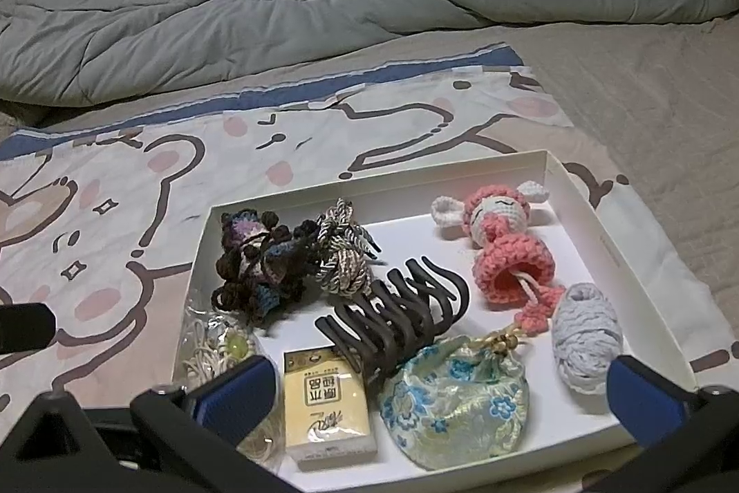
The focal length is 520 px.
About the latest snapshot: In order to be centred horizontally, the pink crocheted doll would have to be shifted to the left.
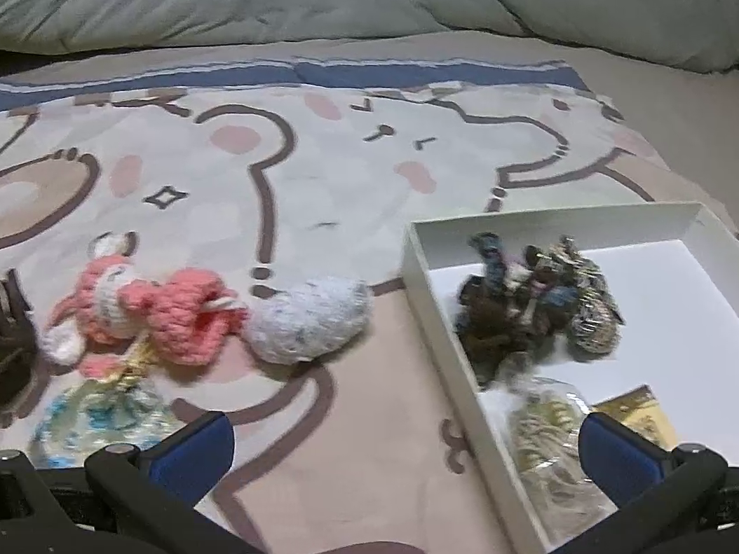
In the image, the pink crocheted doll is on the left.
